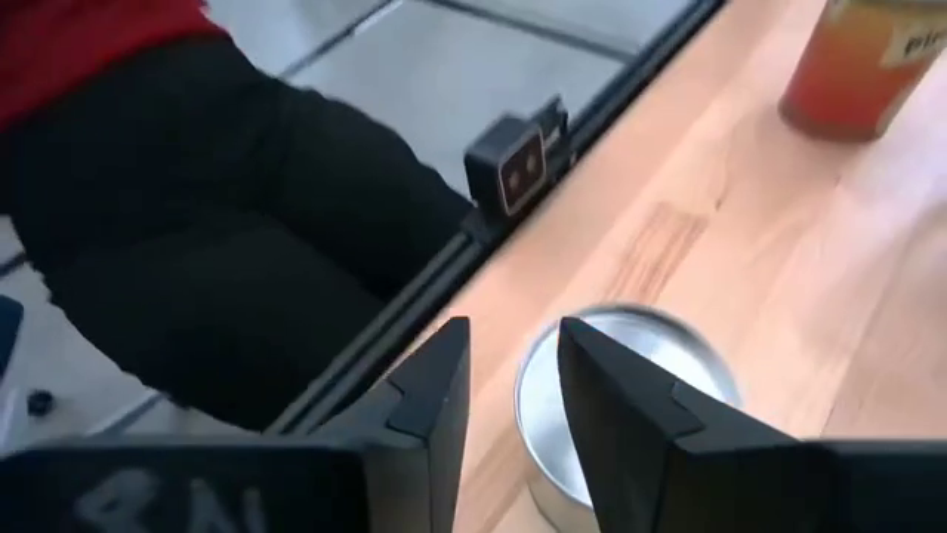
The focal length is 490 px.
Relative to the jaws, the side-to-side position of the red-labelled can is 8.2 inches right.
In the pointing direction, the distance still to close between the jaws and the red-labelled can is 7.6 inches.
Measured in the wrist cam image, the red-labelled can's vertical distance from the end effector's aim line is 3.2 inches up.
